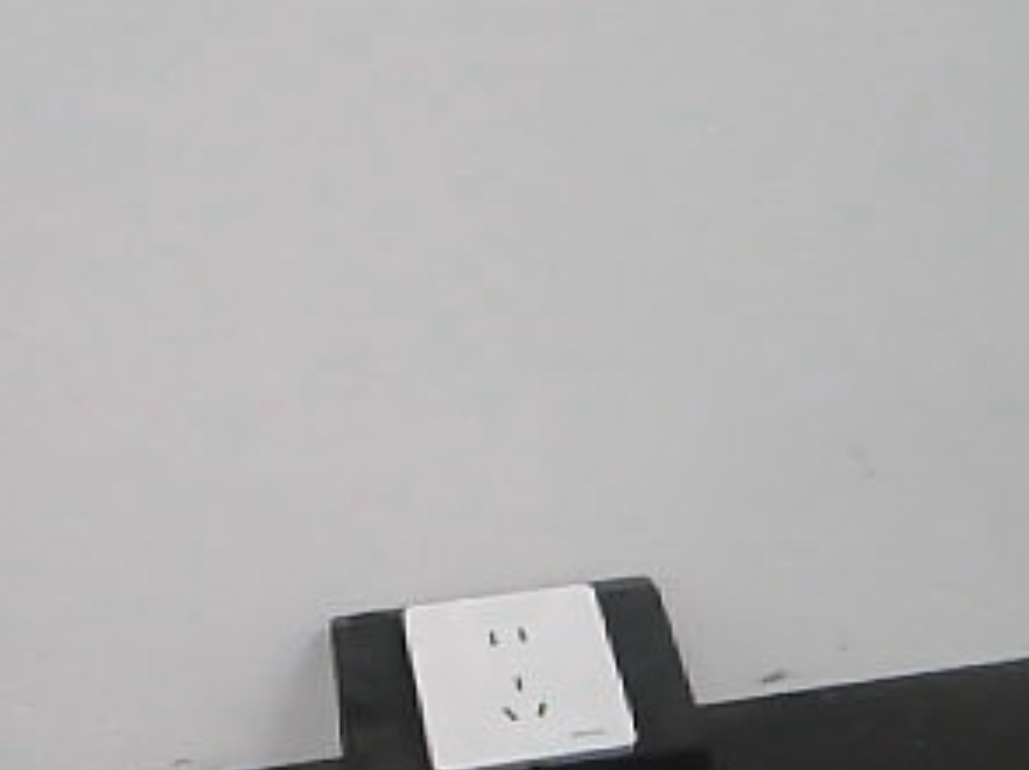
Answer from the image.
What gripper opening do I need for the wall socket at (519, 677)? (Unit: centimeters) Leave out the unit.

8.7

